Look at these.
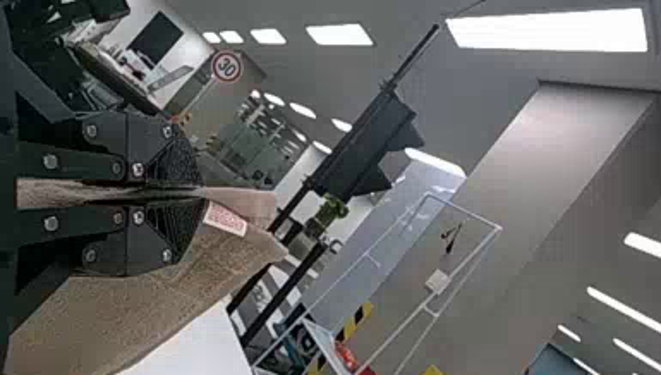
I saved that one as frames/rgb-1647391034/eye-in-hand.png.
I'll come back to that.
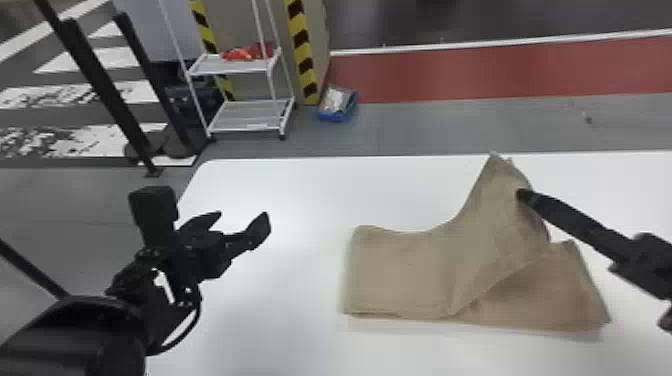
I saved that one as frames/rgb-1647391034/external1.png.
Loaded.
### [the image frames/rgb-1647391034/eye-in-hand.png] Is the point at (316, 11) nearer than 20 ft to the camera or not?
yes

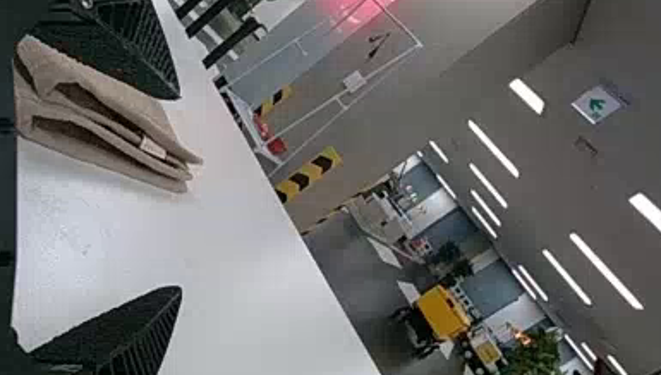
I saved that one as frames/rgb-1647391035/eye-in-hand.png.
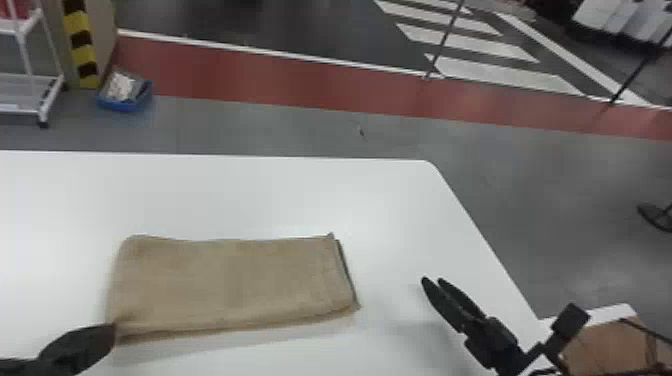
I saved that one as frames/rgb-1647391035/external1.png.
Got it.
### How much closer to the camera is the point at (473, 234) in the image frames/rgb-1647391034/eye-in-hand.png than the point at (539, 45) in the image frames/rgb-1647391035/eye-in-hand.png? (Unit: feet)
1.3 ft

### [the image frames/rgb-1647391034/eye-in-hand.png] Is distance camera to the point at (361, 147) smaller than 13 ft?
yes

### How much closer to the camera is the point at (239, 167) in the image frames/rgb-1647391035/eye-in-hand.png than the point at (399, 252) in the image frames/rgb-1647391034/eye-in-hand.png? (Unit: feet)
6.4 ft

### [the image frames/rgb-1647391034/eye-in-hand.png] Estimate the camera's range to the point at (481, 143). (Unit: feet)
approx. 13.7 ft

